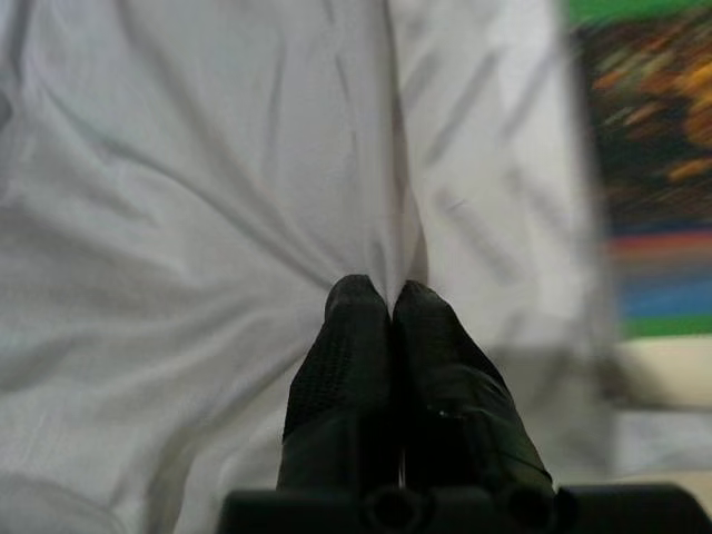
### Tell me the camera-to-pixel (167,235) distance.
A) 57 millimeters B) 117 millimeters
B

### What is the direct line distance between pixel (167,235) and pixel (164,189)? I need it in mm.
13 millimeters

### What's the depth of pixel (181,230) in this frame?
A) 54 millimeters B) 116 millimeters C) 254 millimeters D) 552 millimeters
B

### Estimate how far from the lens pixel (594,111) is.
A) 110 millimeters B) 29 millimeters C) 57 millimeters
A

